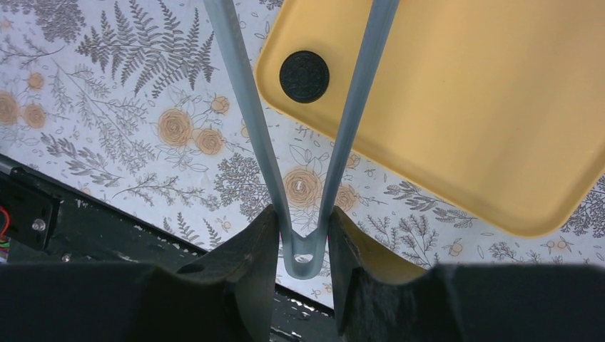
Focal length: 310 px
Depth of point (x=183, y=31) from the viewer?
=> 12.0 inches
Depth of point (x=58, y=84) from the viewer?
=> 13.3 inches
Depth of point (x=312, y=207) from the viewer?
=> 12.3 inches
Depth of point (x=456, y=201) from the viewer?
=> 11.2 inches
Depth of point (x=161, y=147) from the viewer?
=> 13.0 inches
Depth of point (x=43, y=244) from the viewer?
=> 14.4 inches
